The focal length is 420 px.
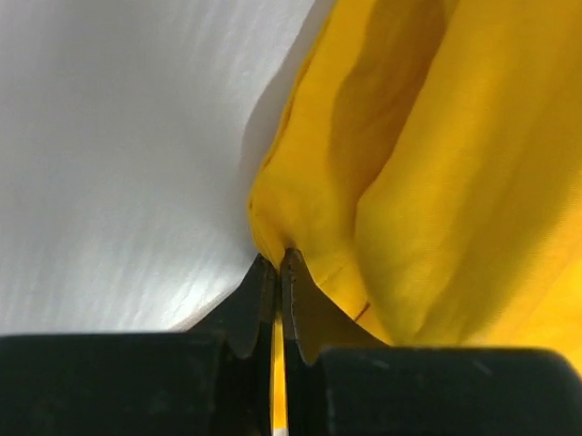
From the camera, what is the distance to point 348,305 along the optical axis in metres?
0.158

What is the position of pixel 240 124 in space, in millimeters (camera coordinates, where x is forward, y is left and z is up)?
(113, 14, 25)

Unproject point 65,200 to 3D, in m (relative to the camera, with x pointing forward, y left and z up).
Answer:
(0.113, 0.062, 0.005)

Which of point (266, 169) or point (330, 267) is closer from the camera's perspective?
point (266, 169)

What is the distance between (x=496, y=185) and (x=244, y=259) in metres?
0.084

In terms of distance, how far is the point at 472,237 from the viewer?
14.0cm

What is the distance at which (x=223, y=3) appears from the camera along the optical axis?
0.094 m

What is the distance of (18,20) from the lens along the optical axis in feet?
0.280

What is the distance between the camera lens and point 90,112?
10.1 centimetres

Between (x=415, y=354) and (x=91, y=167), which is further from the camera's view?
(x=91, y=167)

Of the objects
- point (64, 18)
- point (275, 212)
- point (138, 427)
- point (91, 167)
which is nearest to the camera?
point (138, 427)

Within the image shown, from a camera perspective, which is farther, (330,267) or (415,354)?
(330,267)

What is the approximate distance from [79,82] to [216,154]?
0.126 ft

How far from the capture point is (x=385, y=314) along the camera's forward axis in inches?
6.06

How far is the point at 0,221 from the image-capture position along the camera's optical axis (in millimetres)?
112

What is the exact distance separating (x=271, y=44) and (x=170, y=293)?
0.288 ft

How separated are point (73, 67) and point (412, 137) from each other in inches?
3.64

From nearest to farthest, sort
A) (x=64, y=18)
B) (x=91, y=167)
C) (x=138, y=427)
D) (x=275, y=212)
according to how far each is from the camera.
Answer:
(x=138, y=427)
(x=64, y=18)
(x=91, y=167)
(x=275, y=212)

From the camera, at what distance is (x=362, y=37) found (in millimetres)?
109

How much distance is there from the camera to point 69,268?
126 mm

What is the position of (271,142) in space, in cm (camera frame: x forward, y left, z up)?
(11.8, 0.6, 2.1)

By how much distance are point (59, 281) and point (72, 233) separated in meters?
0.020

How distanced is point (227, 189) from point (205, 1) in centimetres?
5.1
